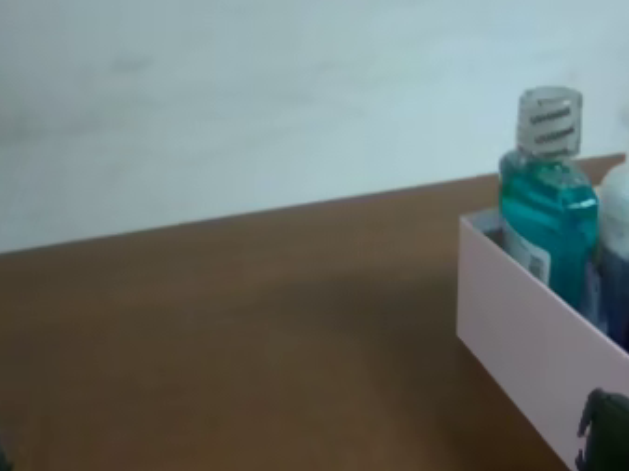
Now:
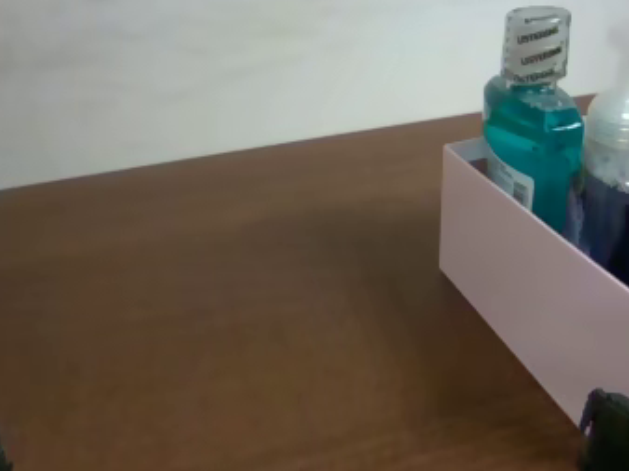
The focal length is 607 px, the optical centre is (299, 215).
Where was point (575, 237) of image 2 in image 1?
[593, 310]
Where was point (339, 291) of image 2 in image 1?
[357, 359]
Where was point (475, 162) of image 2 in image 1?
[491, 234]
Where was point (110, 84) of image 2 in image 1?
[133, 149]
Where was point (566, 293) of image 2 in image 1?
[586, 370]
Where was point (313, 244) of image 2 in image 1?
[331, 310]
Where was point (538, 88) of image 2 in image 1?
[552, 165]
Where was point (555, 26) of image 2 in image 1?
[567, 108]
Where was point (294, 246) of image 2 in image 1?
[312, 312]
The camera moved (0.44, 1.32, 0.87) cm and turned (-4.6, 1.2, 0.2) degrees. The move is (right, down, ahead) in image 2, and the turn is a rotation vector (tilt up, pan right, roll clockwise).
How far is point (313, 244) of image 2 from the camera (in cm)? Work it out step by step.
Match in image 1: (331, 310)
Lens distortion: small
With the camera's turn undone = (331, 310) rotated by (4.6, -1.2, -0.2) degrees = (318, 260)
Parallax in y = 260 − 244 = 16 px
Pixels from centre = 260 − 215 = 45 px
Depth = (focal length × move down − pixels from centre × move ahead) ÷ parallax = (607 × 1.32 − 45 × 0.87) ÷ 16 = (801.24 − 39.15) ÷ 16 = 762.09 ÷ 16 = 47.6 cm
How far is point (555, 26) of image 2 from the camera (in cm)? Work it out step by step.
Match in image 1: (567, 108)
Lens distortion: small
With the camera's turn undone = (567, 108) rotated by (4.6, -1.2, -0.2) degrees = (556, 57)
Parallax in y = 57 − 26 = 31 px
Pixels from centre = 57 − 215 = -158 px
Depth = (focal length × move down − pixels from centre × move ahead) ÷ parallax = (607 × 1.32 − (-158) × 0.87) ÷ 31 = (801.24 − (-137.46)) ÷ 31 = 938.7 ÷ 31 = 30.3 cm
